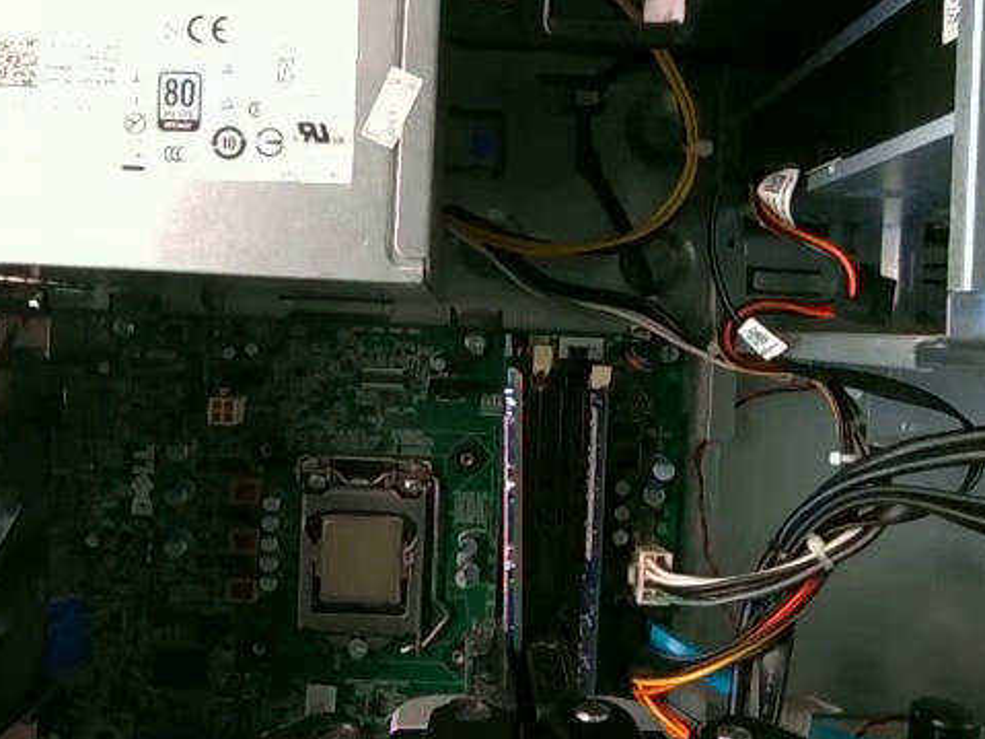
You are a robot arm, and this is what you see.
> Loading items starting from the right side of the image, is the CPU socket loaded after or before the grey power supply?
before
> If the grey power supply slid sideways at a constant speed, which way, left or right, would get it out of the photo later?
right
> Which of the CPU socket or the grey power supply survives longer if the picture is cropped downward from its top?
the CPU socket
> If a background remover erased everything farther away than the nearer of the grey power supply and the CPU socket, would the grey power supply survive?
yes
